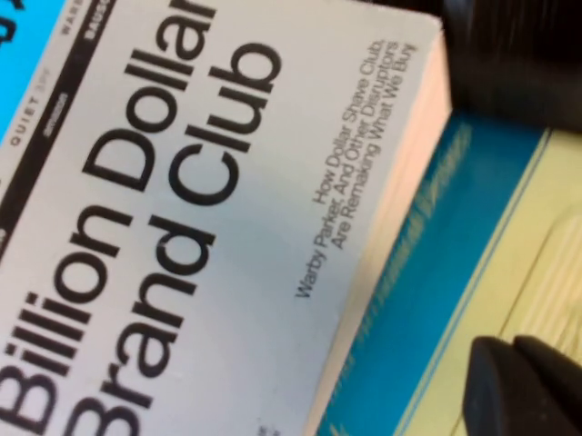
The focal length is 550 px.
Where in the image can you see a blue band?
[427, 255]

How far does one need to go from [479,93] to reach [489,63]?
12mm

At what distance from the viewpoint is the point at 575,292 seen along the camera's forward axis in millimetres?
170

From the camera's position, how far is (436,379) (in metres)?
0.177

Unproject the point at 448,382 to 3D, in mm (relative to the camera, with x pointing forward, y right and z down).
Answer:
(175, 50, 48)

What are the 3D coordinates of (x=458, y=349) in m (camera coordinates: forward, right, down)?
(0.177, 0.054, 0.038)

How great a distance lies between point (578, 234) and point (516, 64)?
59 mm

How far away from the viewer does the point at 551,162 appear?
18.8 cm

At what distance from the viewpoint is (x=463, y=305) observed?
7.18 inches

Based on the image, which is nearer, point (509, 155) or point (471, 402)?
point (471, 402)

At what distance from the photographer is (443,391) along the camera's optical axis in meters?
0.175

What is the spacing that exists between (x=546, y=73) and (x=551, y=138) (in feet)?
0.079

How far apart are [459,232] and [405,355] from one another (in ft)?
0.153

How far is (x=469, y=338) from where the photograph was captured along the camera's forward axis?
6.99 inches

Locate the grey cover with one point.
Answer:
(182, 201)

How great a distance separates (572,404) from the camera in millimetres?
89

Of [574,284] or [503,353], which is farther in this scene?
[574,284]

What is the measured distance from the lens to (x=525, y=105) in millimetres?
190
